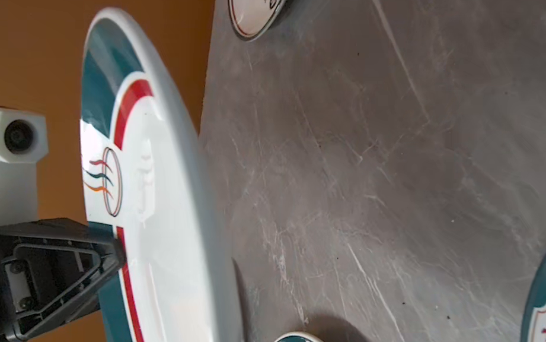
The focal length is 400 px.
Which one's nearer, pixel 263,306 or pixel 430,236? pixel 430,236
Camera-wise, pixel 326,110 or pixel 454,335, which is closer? pixel 454,335
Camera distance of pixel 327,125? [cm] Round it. 37
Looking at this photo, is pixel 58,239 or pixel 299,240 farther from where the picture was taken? pixel 299,240
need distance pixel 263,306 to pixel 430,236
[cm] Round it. 25
